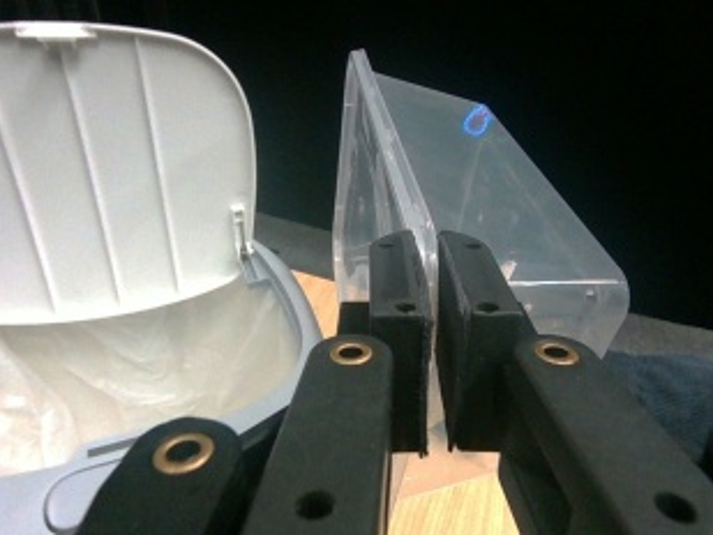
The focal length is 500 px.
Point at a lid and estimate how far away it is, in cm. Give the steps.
Pixel: (74, 151)
Edge pixels: (72, 24), (72, 319)
Apparent size = 319 − 24 = 295 px
Real size ≈ 15.4 cm
Depth = focal length × real size / apparent size = 500 × 15.4 / 295 = 26.1 cm
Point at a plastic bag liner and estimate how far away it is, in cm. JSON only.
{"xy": [33, 390], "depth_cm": 31.0}
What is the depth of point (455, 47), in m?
1.148
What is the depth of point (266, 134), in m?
1.432
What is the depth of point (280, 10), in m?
1.227
